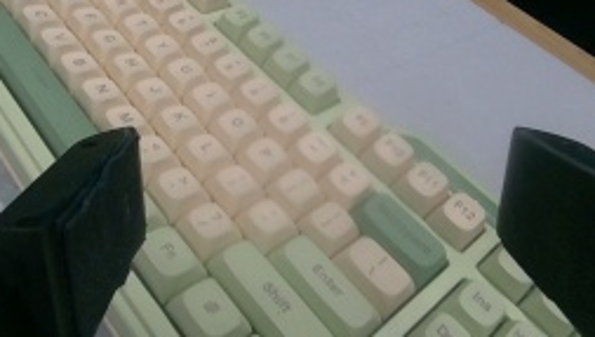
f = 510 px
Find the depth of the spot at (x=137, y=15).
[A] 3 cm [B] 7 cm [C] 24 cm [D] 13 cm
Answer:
C
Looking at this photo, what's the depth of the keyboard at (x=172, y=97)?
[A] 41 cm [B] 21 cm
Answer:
B
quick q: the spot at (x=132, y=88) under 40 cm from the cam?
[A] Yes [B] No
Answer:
A
